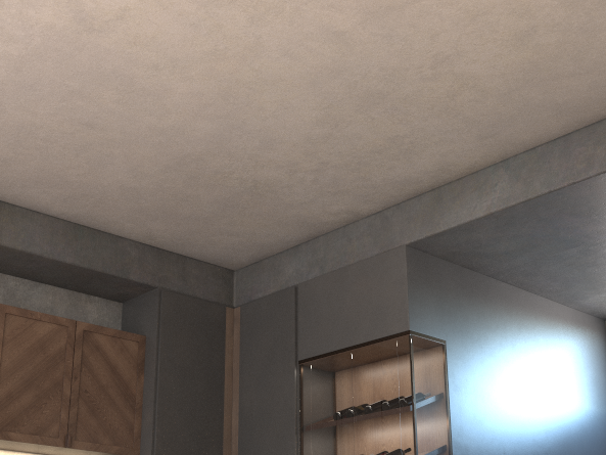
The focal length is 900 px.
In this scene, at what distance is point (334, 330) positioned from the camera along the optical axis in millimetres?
6000

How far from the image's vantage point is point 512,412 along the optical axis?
19.7 ft

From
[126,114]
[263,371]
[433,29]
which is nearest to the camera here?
[433,29]

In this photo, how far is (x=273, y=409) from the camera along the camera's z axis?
6209 mm

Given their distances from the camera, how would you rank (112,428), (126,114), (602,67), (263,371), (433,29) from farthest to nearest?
(263,371) → (112,428) → (126,114) → (602,67) → (433,29)

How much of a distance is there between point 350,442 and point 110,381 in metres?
1.71

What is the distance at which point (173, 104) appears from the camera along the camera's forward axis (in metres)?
4.73

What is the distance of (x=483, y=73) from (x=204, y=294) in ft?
9.89

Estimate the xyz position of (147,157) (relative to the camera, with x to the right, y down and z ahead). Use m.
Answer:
(-0.91, -0.40, 5.26)

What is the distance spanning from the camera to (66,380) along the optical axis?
5.86 metres

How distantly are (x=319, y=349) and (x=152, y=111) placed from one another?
6.94 feet

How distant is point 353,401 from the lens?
6.18 metres

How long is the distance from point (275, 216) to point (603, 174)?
2.14 m

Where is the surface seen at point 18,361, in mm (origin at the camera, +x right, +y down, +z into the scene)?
(-1822, 857, 5673)

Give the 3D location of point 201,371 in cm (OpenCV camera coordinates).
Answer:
(-73, 104, 646)

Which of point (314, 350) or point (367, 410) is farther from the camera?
point (314, 350)

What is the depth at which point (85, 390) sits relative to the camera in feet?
19.5

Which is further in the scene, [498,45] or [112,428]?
[112,428]

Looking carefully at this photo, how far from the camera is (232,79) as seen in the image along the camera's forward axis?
4514mm

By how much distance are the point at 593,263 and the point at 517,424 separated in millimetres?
1183

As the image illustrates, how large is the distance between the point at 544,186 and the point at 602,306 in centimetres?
222

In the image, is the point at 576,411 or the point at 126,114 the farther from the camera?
the point at 576,411

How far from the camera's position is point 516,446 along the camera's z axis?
594 cm
